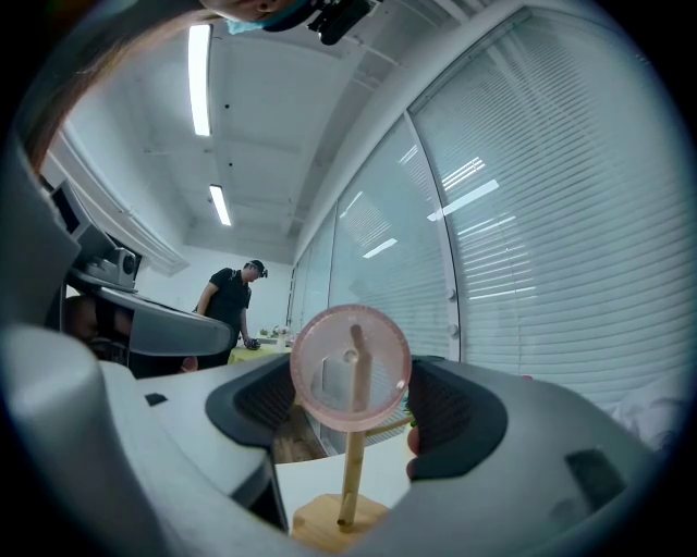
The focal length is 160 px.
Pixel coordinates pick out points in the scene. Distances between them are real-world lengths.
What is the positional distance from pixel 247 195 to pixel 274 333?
2.654m

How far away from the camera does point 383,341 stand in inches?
3.03

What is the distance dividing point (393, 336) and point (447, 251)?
0.509m

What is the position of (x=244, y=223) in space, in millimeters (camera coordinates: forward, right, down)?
(3600, -2644, -1318)

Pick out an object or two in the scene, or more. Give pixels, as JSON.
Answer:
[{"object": "mug tree", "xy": [350, 483]}, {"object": "pink cup", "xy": [323, 374]}]

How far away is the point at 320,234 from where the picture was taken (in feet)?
6.660

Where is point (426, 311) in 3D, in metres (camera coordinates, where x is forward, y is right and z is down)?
(0.528, 0.261, 0.122)

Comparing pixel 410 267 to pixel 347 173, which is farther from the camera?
pixel 347 173

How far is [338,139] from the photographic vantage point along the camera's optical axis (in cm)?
184.8

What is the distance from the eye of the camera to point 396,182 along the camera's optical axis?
783 mm

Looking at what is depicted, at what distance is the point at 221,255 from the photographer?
3334mm

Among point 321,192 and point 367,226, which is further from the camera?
point 321,192

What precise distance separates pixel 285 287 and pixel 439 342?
3.845 m

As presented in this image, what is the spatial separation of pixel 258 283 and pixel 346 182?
320.5 centimetres

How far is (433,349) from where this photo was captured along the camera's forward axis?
1.536ft

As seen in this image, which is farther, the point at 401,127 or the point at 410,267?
the point at 401,127

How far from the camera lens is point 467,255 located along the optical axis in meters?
0.430

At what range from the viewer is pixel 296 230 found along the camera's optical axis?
12.769 ft
